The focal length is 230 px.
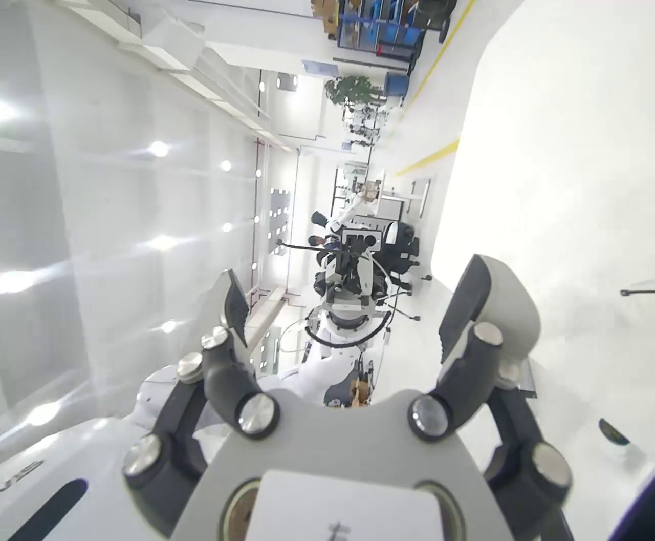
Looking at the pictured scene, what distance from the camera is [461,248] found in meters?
0.526

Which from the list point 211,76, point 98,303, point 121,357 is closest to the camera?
point 98,303

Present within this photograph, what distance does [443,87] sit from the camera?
9.127 ft

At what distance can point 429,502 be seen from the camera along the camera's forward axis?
4.4 cm

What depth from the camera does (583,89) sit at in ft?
0.946

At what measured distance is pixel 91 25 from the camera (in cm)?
334.5

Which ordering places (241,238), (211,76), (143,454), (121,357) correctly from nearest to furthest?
(143,454) → (121,357) → (211,76) → (241,238)

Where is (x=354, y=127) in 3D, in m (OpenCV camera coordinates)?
(0.209, -3.593, 6.533)

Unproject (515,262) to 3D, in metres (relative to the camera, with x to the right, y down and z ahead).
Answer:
(0.265, 0.014, 0.359)

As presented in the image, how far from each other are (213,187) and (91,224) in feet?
8.740

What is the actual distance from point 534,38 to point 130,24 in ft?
18.201

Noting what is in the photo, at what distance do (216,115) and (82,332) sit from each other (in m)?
5.248

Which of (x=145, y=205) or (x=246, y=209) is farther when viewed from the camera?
(x=246, y=209)

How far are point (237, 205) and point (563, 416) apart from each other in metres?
7.558

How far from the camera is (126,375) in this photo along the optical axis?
4.071 metres

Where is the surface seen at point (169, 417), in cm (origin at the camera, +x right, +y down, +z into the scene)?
(-5.3, 4.9, 6.8)

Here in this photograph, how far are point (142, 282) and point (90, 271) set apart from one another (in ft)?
2.645

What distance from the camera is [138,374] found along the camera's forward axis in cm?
427.6

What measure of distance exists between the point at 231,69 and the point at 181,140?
7.047 feet

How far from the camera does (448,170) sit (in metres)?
2.322

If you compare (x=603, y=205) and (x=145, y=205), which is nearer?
(x=603, y=205)

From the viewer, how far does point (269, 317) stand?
696.2 cm

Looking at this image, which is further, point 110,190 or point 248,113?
point 248,113
